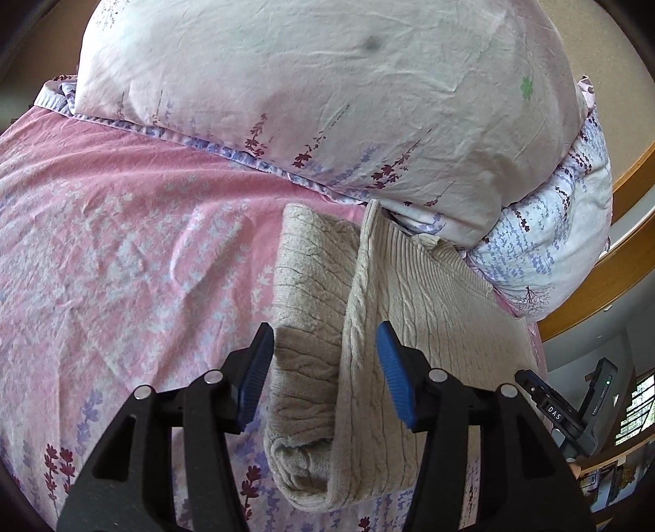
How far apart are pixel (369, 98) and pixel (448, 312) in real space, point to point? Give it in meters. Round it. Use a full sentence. The straight-line distance between pixel (369, 98) and pixel (448, 312) is 0.18 meters.
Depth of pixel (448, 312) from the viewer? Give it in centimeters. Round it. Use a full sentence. Measured from the camera, pixel (448, 312) is 21 centimeters away.
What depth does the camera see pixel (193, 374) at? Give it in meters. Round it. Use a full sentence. From where the picture was taken, pixel (193, 374) is about 0.10 meters away.
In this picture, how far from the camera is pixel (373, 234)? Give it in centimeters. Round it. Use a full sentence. Seen from the camera, pixel (373, 234) lies at a depth of 19 centimeters.
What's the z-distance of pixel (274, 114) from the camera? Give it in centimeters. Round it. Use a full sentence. Looking through the camera, pixel (274, 114) is about 13 centimeters away.
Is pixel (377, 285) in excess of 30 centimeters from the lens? Nope.
